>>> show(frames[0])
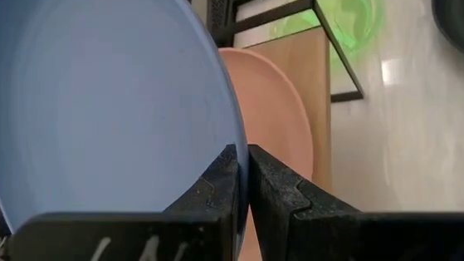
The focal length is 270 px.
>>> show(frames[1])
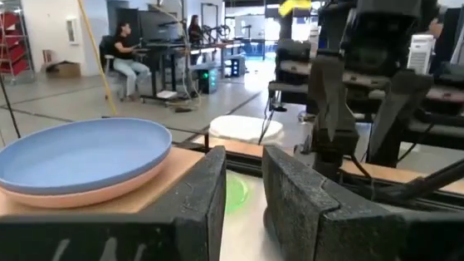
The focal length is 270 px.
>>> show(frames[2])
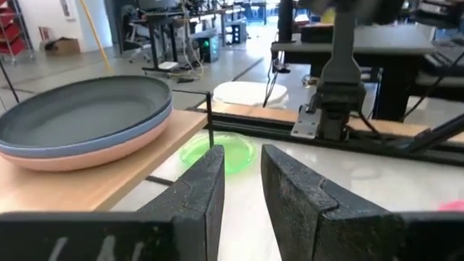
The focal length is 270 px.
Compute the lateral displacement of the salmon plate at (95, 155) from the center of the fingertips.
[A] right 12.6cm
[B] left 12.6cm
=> B
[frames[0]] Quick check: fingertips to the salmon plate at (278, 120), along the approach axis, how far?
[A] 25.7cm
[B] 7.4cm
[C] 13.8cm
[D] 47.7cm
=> B
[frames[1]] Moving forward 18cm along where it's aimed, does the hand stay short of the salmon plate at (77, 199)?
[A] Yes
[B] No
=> B
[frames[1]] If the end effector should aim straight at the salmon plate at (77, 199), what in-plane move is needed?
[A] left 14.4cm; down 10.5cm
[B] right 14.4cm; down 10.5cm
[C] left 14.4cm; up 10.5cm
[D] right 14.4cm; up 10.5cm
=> A
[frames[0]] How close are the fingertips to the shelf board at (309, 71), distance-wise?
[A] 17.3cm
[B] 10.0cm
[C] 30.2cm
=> B
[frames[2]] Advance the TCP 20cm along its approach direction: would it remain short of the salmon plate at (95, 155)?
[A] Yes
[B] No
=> B
